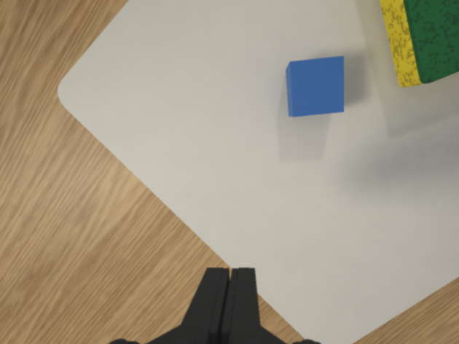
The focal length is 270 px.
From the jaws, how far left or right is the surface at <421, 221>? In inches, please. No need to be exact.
Should be 5 in right.

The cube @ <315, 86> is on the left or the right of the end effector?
From what I can see, right.

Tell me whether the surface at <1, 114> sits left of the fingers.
Yes.

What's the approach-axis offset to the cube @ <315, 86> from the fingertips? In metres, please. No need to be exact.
Approx. 0.07 m.

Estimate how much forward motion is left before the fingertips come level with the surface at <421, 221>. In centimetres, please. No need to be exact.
The surface at <421, 221>: 10 cm.

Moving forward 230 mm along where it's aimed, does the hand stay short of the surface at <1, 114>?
No.

